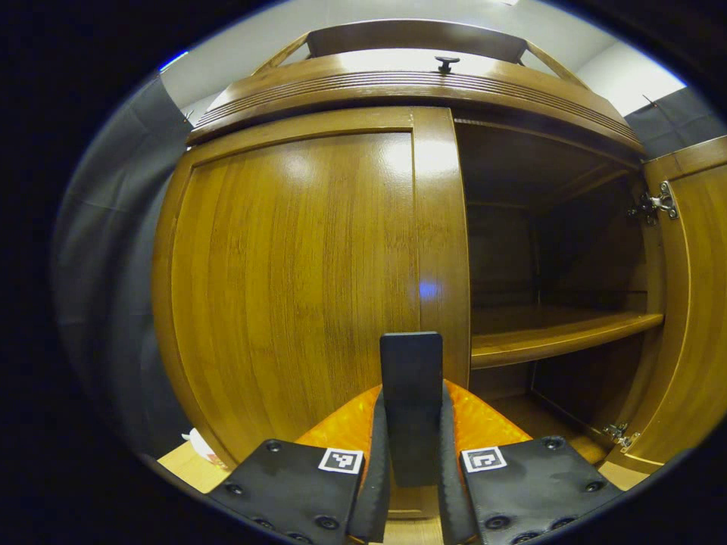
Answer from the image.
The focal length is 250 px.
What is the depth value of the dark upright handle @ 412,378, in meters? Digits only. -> 0.10
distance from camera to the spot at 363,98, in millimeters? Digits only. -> 155
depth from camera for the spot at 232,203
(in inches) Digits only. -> 7
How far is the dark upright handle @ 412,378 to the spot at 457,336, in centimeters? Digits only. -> 5
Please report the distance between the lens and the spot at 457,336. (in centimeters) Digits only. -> 13
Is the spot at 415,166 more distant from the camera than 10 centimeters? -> yes
